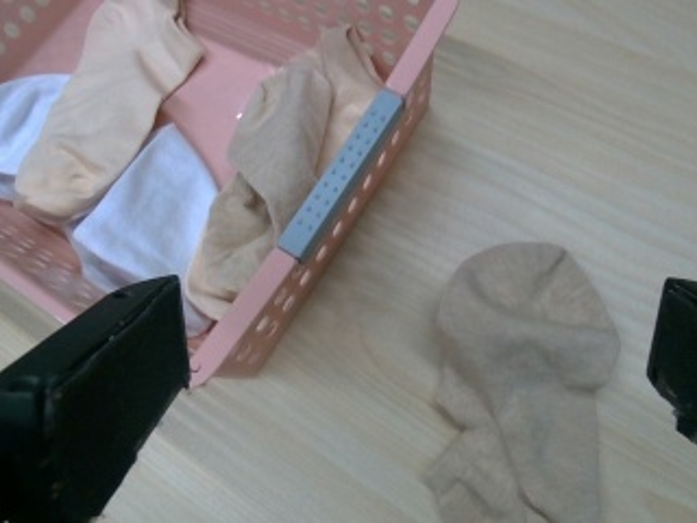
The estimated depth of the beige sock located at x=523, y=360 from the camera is 9.1 in.
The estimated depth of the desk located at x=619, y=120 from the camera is 10.3 in.
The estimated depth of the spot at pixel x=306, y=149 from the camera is 9.5 in.
